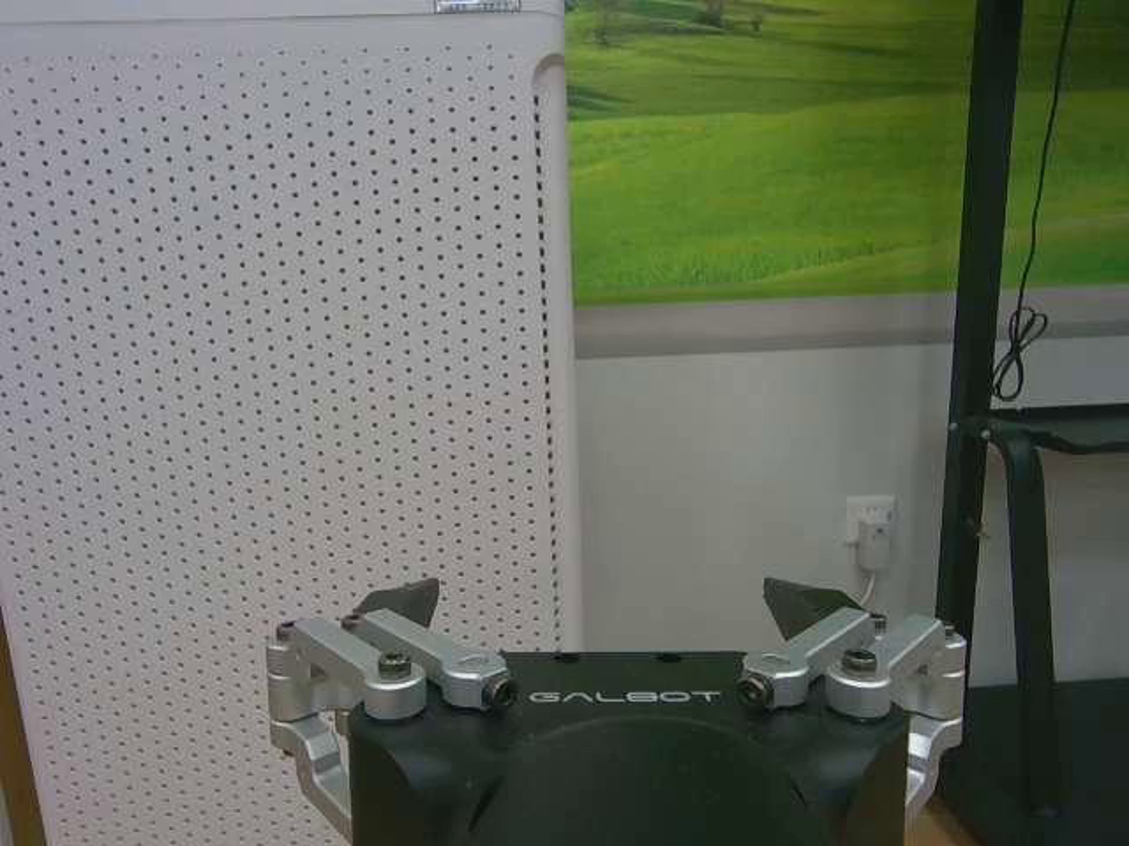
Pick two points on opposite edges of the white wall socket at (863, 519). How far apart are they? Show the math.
Real size ≈ 8.0 cm
Opposite edges: (845, 519), (893, 519)
Apparent size = 893 − 845 = 48 px
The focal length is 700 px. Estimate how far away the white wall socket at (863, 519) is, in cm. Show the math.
Distance from the camera = focal length × real size / apparent size = 700 × 8.0 / 48 = 116.7 cm
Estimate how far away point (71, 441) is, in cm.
62.0
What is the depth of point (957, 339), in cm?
103.4
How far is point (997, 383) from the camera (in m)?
1.023
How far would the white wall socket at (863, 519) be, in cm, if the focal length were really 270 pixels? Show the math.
Distance from the camera = focal length × real size / apparent size = 270 × 8.0 / 48 = 45.0 cm
